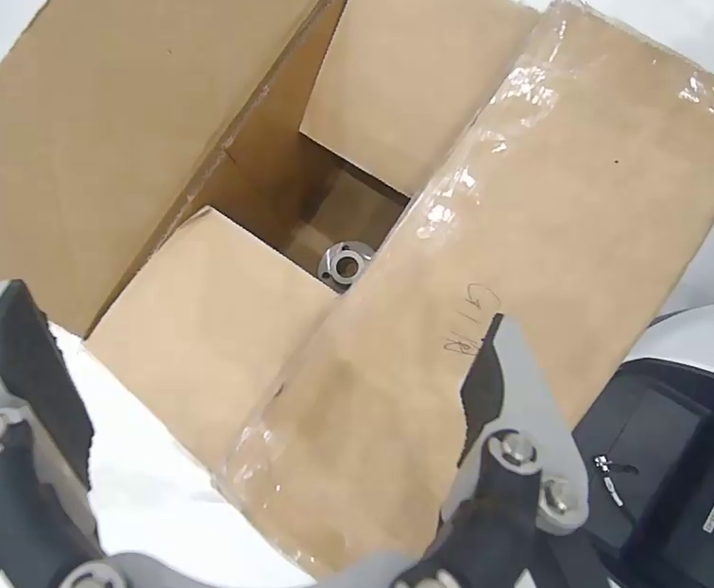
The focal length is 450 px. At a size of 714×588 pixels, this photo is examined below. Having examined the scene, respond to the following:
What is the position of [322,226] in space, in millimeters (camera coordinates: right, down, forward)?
(-31, -62, 420)

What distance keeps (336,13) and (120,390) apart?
1.242 ft

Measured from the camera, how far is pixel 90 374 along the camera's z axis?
42.2 cm

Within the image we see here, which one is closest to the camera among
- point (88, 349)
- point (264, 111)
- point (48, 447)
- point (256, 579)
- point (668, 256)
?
point (48, 447)

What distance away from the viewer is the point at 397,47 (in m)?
0.29

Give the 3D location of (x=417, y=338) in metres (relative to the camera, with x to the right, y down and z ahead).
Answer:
(0.029, 0.022, 0.233)

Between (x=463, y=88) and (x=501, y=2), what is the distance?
1.94 inches

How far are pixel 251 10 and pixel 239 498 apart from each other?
0.948 feet

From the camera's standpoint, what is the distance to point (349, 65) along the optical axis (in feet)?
1.01

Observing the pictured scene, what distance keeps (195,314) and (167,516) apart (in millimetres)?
246

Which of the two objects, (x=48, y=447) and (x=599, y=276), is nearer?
(x=48, y=447)

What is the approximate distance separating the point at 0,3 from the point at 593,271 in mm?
2108

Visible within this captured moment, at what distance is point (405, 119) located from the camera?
30.5 centimetres

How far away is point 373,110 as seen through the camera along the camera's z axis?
12.23 inches

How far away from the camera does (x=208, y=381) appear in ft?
0.82

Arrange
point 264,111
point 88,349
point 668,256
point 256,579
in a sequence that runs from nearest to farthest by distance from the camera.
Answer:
point 668,256
point 88,349
point 264,111
point 256,579

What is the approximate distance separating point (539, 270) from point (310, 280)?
0.388 feet

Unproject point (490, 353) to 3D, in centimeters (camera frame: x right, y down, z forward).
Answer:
(3.2, 1.5, 11.9)

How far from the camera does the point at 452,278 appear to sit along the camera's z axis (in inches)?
9.21

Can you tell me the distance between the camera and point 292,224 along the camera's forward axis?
417mm

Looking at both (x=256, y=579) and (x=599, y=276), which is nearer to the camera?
(x=599, y=276)

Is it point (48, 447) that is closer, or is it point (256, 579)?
point (48, 447)

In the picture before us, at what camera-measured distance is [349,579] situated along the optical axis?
61 mm
